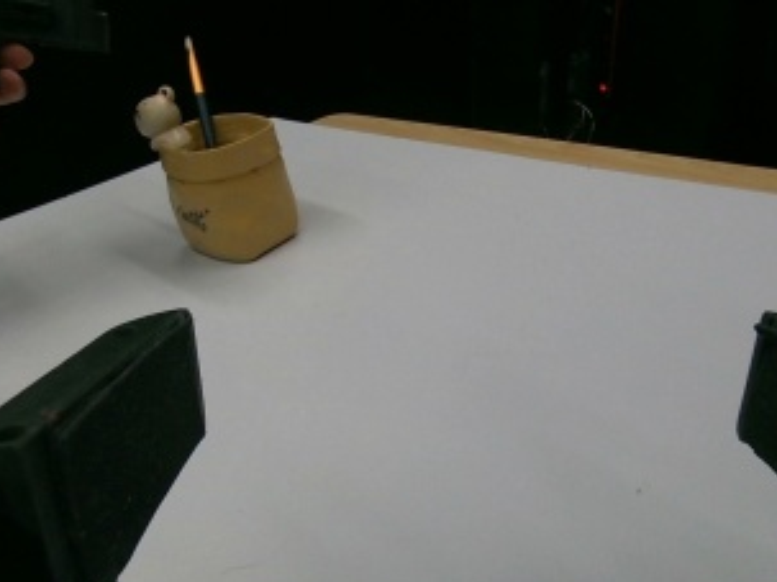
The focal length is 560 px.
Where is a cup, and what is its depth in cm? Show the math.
Location: (229, 188)
Edges: (173, 204), (285, 173)
Span in pixels = √((285 − 173)² + (204 − 173)²) = 116 px
True span ≈ 7.3 cm
Distance from the camera = focal length × true span / span in pixels = 560 × 7.3 / 116 = 35.2 cm
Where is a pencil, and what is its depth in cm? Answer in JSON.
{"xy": [206, 134], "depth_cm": 35.9}
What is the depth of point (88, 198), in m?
0.50
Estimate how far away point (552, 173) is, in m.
0.42
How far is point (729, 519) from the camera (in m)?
0.17
